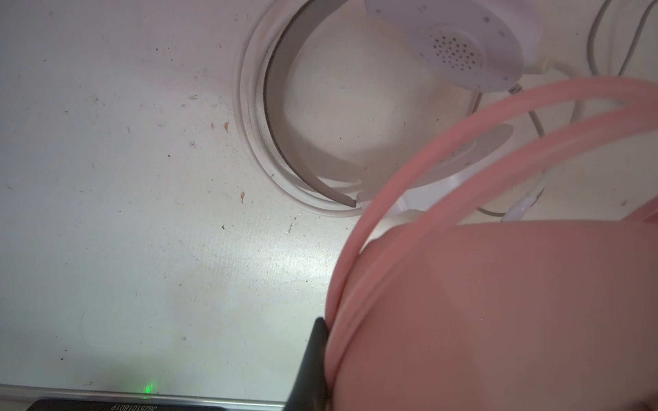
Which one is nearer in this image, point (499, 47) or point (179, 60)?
point (499, 47)

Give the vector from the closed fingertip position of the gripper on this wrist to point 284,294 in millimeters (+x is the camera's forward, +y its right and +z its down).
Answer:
(166, -50, 47)

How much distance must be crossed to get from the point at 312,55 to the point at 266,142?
0.282ft

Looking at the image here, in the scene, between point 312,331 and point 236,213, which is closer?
point 312,331

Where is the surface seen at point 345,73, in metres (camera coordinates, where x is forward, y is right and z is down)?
(0.220, 0.015, -0.115)

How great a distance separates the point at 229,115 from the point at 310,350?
204mm

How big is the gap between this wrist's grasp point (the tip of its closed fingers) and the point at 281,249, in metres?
0.16

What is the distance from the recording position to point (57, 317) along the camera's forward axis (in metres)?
0.23

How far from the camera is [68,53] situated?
0.19 meters

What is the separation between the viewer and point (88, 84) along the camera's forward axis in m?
0.20

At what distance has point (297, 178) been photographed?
0.771ft

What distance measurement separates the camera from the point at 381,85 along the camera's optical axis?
22.7 centimetres

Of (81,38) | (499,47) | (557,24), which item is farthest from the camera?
(557,24)

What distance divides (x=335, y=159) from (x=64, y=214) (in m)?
0.26

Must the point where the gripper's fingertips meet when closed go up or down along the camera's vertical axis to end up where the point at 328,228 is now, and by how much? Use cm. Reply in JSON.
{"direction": "up", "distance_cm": 2.4}

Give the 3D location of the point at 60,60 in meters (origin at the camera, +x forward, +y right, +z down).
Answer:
(0.190, -0.223, -0.109)

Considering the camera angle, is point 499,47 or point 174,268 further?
point 174,268

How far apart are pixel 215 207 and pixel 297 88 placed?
0.14 m

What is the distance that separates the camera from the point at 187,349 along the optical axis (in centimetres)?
25.8

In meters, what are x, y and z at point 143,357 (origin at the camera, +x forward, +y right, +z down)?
(0.253, -0.206, 0.160)

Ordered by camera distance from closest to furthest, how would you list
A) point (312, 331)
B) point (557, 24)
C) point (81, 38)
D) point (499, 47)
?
point (312, 331), point (499, 47), point (81, 38), point (557, 24)

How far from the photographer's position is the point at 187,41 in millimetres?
198

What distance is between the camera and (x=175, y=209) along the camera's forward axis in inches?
8.88

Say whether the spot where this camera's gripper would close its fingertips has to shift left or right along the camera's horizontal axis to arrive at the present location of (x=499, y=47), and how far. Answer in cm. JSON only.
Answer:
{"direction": "right", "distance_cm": 11.1}

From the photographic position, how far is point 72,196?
0.694ft

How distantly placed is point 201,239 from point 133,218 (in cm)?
6.4

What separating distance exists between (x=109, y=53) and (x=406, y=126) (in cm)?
27.2
